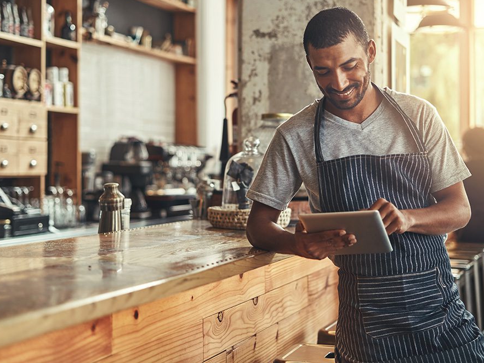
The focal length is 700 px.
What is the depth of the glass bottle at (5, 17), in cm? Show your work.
Edges: (4, 1), (6, 32)
True size ~ 21.2 cm
Apparent size = sqrt((6 - 4)**2 + (32 - 1)**2) = 31 px
Distance from the camera = focal length * true size / apparent size = 700 * 21.2 / 31 = 478.7 cm
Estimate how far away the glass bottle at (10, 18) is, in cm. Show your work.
Edges: (10, 2), (10, 33)
True size ~ 21.3 cm
Apparent size = 33 - 2 = 31 px
Distance from the camera = focal length * true size / apparent size = 700 * 21.3 / 31 = 481.0 cm
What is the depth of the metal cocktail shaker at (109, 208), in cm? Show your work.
Edges: (112, 182), (110, 232)
True size ~ 17.6 cm
Apparent size = sqrt((112 - 110)**2 + (232 - 182)**2) = 50 px
Distance from the camera = focal length * true size / apparent size = 700 * 17.6 / 50 = 246.4 cm
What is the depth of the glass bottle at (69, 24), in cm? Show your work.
Edges: (68, 11), (68, 40)
True size ~ 22.3 cm
Apparent size = 40 - 11 = 29 px
Distance from the camera = focal length * true size / apparent size = 700 * 22.3 / 29 = 538.3 cm
